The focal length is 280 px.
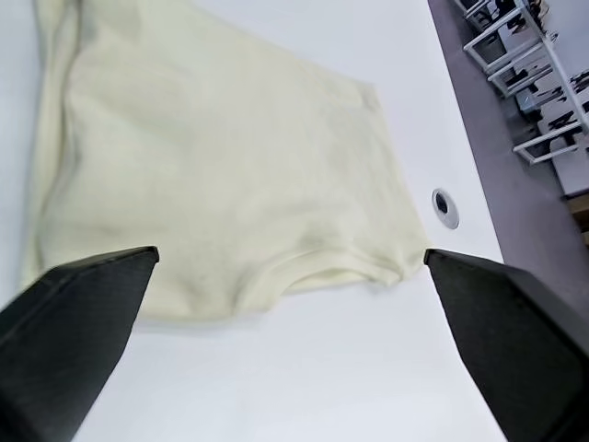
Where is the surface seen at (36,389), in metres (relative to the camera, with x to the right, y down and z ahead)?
(-0.047, 0.028, 0.050)

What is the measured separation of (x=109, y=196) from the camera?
0.477ft

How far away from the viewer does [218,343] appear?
158 millimetres

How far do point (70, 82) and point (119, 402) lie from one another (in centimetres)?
16.5

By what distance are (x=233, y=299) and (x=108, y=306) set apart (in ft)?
0.33

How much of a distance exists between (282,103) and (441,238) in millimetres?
245

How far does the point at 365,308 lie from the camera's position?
235 millimetres

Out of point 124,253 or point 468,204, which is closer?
point 124,253

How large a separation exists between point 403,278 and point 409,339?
56 millimetres

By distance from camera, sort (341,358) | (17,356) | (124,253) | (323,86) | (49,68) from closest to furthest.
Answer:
(17,356) < (124,253) < (49,68) < (341,358) < (323,86)

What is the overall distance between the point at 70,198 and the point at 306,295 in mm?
148

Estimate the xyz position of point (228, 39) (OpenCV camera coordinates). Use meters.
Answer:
(-0.054, -0.162, 0.229)

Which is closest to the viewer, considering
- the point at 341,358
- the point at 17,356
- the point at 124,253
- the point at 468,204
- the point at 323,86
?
the point at 17,356

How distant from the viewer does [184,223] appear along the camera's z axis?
16.4cm

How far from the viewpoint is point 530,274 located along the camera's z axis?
0.209 ft

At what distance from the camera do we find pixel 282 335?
0.598 feet

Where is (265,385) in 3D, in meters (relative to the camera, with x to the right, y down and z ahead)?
(-0.017, 0.089, 0.167)

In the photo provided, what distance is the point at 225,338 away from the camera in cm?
16.1

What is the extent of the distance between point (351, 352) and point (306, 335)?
0.144ft

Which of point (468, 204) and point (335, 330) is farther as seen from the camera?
point (468, 204)

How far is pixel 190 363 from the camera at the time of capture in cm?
14.7

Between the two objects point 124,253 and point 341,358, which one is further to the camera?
point 341,358

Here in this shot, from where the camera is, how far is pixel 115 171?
151mm
